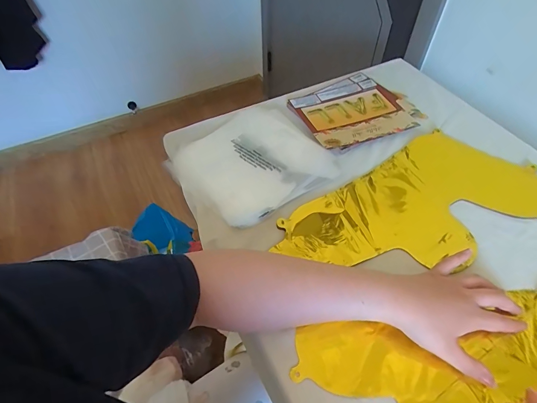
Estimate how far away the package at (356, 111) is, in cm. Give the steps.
Edges: (287, 103), (425, 117)
Real span ≈ 26.9 cm
Apparent span = √((425 − 287)² + (117 − 103)²) = 139 px
Focal length ≈ 330 px
Depth = focal length × real span ÷ apparent span = 330 × 26.9 ÷ 139 = 63.9 cm
